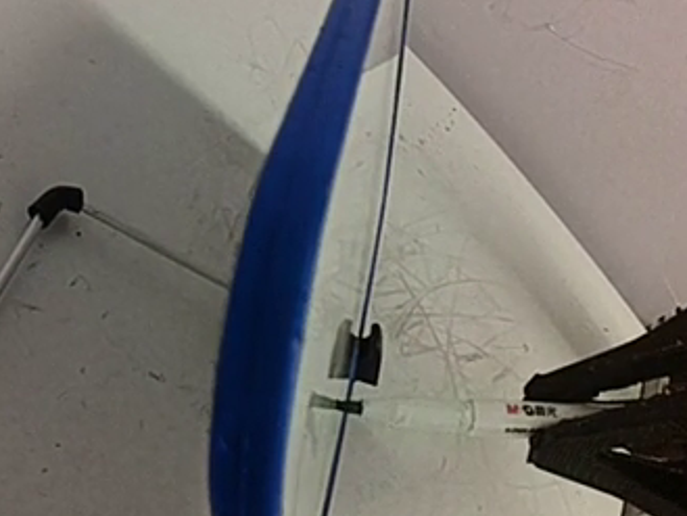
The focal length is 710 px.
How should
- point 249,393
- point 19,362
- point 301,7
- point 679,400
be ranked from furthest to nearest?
point 301,7, point 19,362, point 679,400, point 249,393

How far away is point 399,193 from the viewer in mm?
489

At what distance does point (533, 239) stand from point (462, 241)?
0.122m

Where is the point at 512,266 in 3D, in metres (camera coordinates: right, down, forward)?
(0.132, 0.007, 0.546)

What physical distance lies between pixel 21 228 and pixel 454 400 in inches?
9.84

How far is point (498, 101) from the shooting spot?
2.247ft

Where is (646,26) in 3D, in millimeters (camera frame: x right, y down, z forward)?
(287, -213, 604)

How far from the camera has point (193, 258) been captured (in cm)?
32.6

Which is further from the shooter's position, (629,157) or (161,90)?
(629,157)

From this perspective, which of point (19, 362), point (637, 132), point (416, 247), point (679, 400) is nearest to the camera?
point (679, 400)

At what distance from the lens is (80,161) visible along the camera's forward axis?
1.022 feet

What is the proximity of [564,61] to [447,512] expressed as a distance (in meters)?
0.468

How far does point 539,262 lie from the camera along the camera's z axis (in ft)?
1.913

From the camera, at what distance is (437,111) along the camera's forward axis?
24.54 inches

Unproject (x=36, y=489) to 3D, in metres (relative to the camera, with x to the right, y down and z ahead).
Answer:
(-0.101, 0.079, 0.214)

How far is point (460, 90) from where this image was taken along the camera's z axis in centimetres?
69.7

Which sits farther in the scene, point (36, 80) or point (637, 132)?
point (637, 132)

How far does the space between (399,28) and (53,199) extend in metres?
0.494

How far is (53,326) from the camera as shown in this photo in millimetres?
255

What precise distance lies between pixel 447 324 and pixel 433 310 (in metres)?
0.013

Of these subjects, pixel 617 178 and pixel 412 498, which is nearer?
pixel 412 498

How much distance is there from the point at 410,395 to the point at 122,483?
0.585 feet

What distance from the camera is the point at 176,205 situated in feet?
1.109
